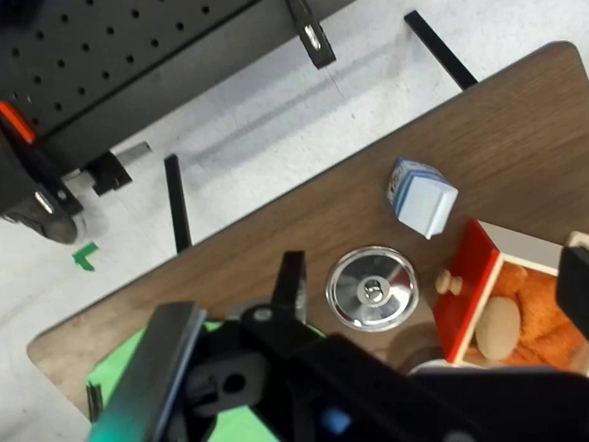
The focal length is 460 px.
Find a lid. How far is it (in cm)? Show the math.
Pixel: (371, 291)
Endpoints: (328, 304), (414, 275)
Apparent span = √((414 − 328)² + (304 − 275)²) = 91 px
Real span ≈ 9.5 cm
Depth = focal length × real span ÷ apparent span = 460 × 9.5 ÷ 91 = 48.0 cm
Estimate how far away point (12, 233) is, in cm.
117.9
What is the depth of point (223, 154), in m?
1.188
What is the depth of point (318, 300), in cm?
48.6
